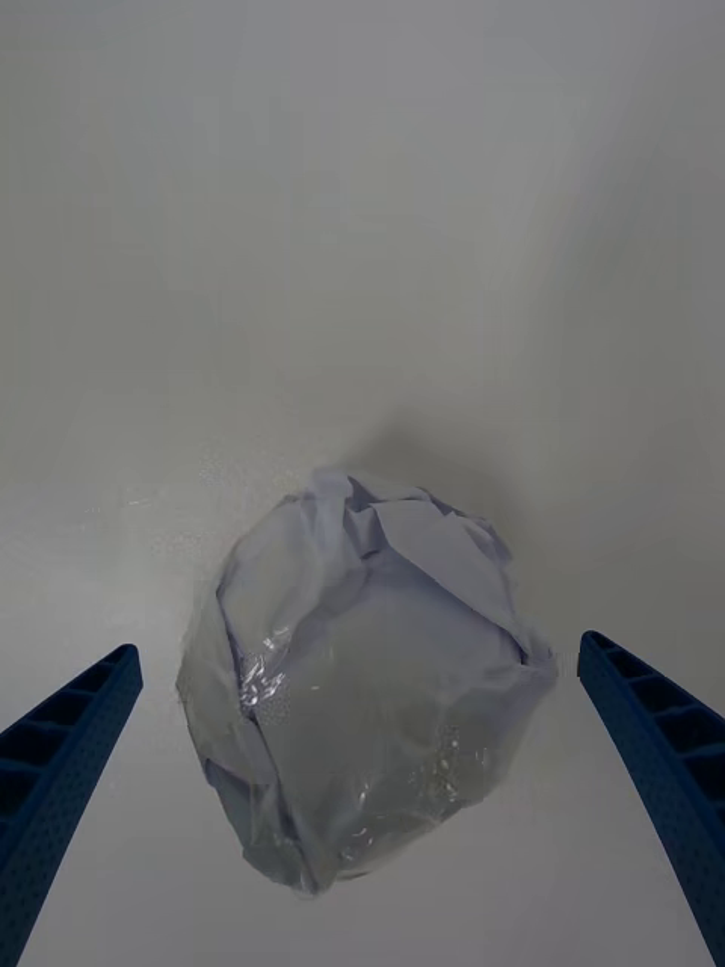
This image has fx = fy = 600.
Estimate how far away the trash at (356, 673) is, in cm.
11.4
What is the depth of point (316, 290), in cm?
16.1
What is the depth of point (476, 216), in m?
0.159
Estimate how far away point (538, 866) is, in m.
0.167
